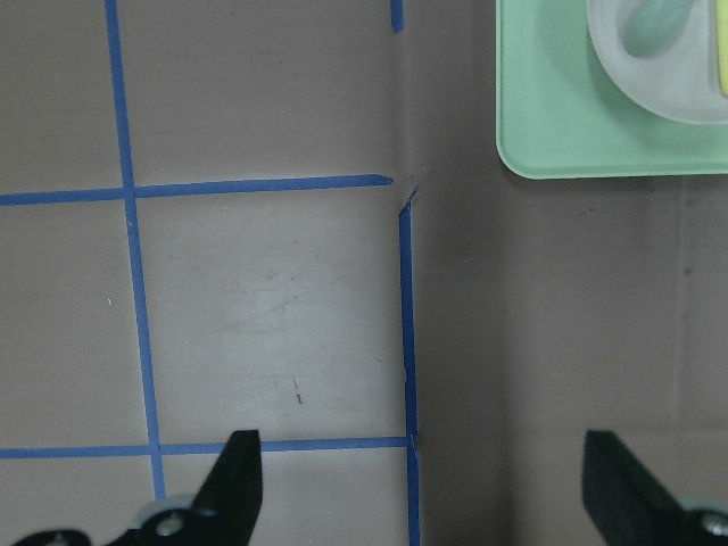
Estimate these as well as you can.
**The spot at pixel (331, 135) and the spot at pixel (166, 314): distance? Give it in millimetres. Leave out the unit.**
219

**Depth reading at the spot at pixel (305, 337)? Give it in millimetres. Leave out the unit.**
483

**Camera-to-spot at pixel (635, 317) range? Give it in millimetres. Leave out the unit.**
473

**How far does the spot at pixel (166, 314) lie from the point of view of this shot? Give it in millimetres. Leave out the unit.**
484

